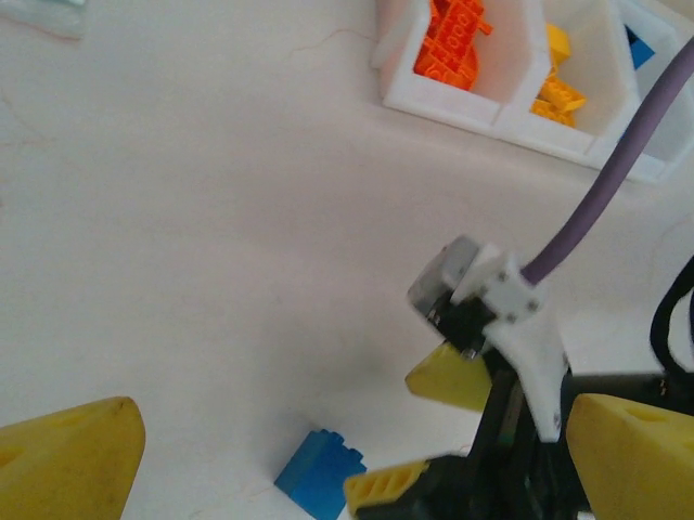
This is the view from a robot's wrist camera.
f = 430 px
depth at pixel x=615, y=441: 78 mm
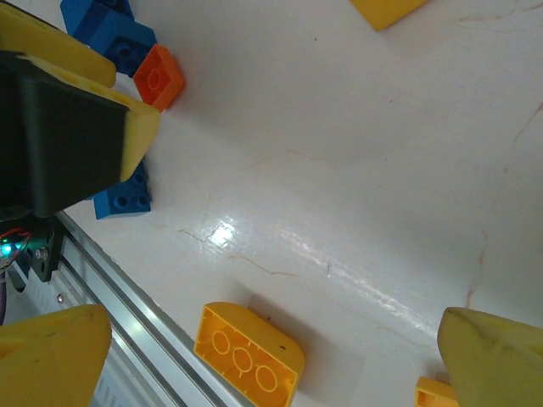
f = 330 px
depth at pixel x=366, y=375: 155 mm
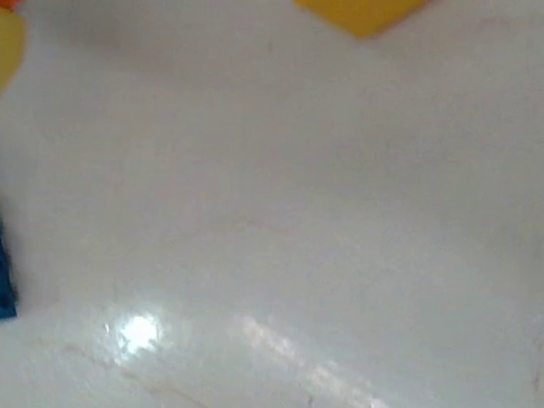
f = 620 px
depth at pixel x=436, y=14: 171 mm
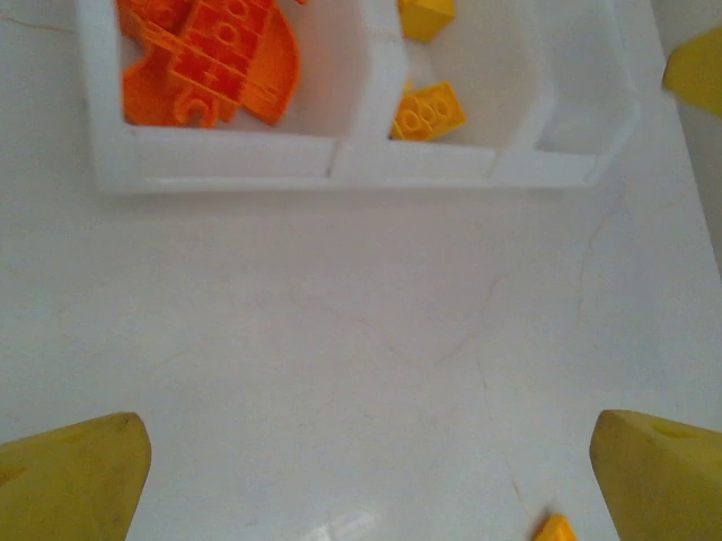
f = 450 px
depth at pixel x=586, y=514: 340 mm
